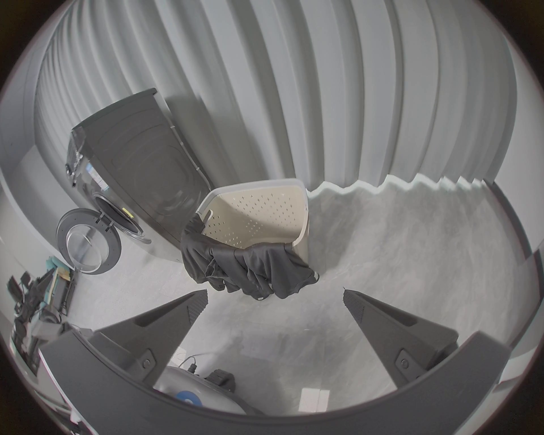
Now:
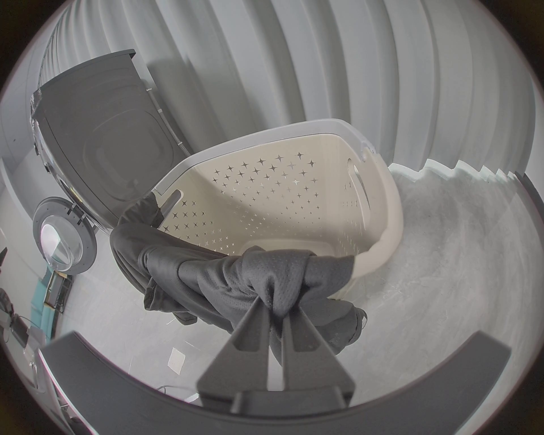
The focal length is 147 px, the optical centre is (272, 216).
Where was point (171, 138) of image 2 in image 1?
[191, 165]
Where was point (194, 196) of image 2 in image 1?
[218, 213]
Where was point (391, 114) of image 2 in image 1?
[353, 148]
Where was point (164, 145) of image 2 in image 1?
[187, 171]
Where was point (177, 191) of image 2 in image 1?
[209, 211]
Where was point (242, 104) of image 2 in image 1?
[243, 138]
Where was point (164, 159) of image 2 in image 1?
[188, 182]
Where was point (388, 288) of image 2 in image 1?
[339, 268]
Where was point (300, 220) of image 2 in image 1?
[284, 226]
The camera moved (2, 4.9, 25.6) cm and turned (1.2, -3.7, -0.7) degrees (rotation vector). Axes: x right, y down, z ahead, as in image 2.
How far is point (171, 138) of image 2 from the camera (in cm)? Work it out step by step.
Match in image 1: (191, 165)
Lens distortion: too large to triangulate
Depth ≈ 46.0 cm
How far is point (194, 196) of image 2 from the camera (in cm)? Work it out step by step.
Match in image 1: (218, 213)
Lens distortion: too large to triangulate
Depth ≈ 35.8 cm
